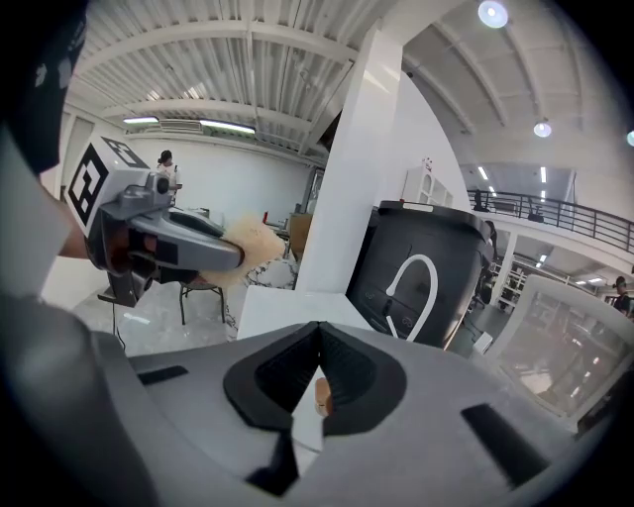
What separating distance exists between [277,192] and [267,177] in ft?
1.706

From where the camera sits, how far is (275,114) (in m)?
2.188

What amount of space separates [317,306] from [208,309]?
1370 mm

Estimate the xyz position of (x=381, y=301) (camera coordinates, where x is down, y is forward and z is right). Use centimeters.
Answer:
(25.7, 67.7, 30.2)

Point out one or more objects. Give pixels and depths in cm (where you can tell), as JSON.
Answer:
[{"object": "black box", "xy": [425, 277], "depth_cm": 52.4}, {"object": "knob", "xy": [322, 398]}]

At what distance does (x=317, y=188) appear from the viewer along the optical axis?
2442 mm

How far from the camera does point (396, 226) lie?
669mm

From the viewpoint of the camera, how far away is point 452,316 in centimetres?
43.3

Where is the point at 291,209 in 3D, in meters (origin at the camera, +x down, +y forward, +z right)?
(-1.174, 4.253, -0.838)

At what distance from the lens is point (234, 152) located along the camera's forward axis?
3.479 m

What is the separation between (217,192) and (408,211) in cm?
474.7

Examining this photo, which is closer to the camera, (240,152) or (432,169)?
(432,169)

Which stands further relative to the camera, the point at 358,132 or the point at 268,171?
the point at 268,171

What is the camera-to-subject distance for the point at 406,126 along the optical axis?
5.220 feet

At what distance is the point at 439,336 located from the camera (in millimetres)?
451

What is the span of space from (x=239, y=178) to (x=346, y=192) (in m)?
4.249

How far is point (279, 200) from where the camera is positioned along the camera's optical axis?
4.120 metres

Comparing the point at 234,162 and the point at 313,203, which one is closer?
the point at 313,203
